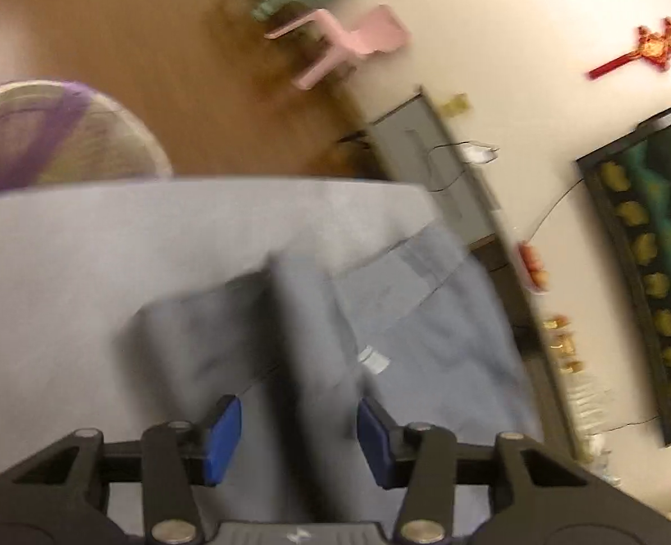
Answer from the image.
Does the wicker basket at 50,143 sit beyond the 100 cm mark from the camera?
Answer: No.
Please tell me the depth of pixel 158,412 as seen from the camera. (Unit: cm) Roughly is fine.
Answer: Approximately 15 cm.
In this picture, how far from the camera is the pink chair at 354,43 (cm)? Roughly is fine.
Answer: Approximately 177 cm.
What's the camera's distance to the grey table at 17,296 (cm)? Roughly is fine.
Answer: Approximately 12 cm.
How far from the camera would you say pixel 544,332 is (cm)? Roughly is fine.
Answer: Approximately 152 cm.
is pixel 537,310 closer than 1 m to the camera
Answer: No.
